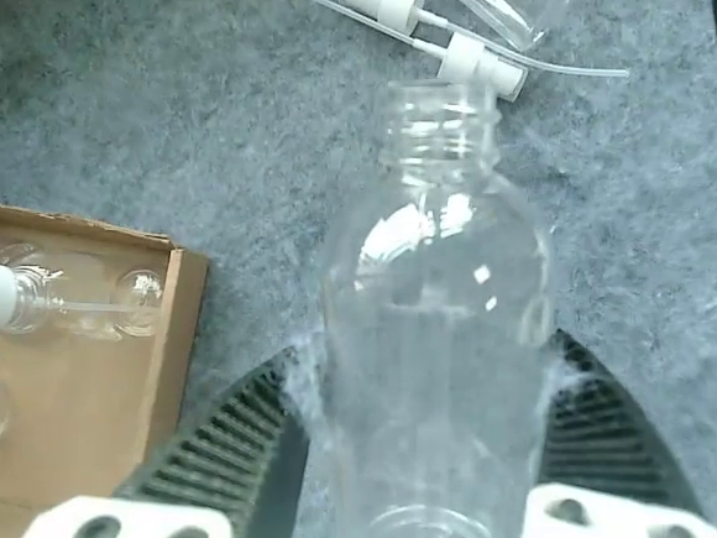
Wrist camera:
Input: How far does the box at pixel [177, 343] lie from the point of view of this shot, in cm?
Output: 27.1 centimetres
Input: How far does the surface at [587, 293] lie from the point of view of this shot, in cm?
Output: 28.0 centimetres
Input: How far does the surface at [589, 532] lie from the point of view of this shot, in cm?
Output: 6.8 centimetres
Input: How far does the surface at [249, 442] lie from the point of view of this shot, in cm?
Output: 9.7 centimetres
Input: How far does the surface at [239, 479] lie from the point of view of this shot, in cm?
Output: 8.9 centimetres
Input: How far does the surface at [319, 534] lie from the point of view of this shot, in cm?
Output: 28.3 centimetres
